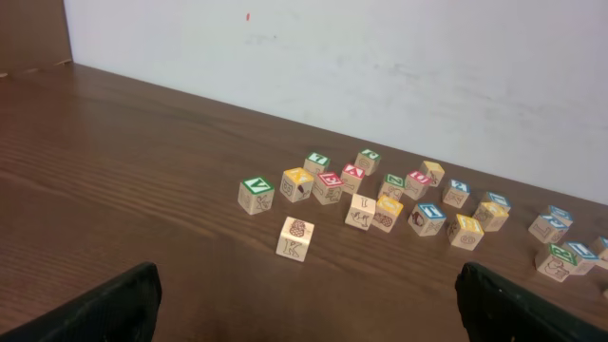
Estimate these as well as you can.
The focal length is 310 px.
I need the distance between the fingertips and the plain tan block at x=362, y=212. Report lengths in cm. Answer: Around 28.2 cm.
